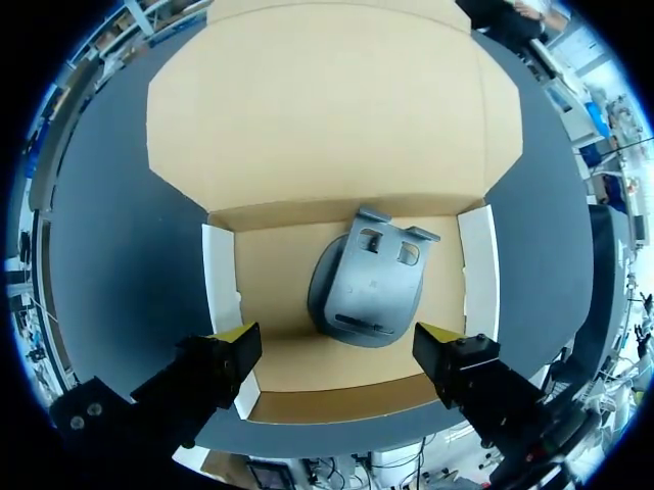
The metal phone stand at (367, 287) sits 5.6 inches from the camera.
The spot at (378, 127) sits 4.2 inches from the camera.
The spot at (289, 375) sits 6.2 inches from the camera.
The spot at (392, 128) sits 4.3 inches from the camera.
